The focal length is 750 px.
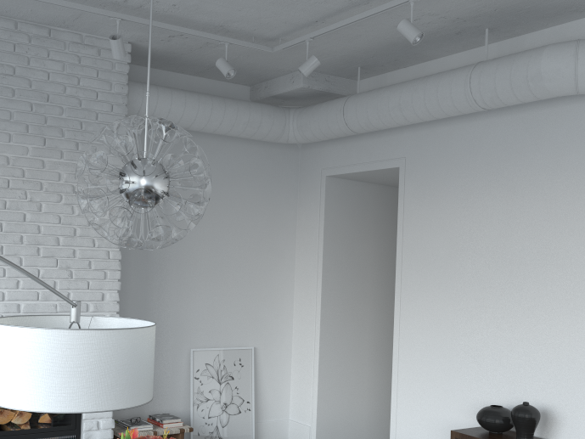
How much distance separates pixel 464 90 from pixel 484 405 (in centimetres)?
212

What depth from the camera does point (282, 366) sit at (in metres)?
6.94

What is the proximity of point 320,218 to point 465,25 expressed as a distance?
7.83 feet

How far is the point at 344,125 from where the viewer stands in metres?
5.96

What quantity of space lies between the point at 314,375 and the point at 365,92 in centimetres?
256

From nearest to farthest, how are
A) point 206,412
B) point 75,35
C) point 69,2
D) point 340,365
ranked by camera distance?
point 69,2 < point 75,35 < point 206,412 < point 340,365

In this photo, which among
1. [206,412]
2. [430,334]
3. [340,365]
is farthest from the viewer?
[340,365]

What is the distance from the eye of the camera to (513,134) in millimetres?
5134

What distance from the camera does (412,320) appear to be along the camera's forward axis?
5.77 metres

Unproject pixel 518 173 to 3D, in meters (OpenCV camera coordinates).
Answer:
(1.49, -0.30, 5.08)

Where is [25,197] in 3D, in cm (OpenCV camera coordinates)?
(-181, -15, 504)

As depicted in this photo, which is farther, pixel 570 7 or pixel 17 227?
pixel 17 227

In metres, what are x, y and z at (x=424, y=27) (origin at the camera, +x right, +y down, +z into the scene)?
(0.86, -1.25, 5.03)

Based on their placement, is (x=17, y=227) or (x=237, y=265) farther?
(x=237, y=265)

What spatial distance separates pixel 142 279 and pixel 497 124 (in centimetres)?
302

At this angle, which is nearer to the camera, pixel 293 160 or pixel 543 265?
pixel 543 265

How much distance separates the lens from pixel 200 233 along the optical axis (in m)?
6.48

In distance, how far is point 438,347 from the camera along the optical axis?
5.54m

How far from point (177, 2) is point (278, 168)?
8.29 feet

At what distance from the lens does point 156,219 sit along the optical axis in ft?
9.69

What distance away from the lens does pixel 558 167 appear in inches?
190

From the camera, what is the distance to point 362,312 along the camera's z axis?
22.9ft

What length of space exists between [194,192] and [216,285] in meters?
0.84
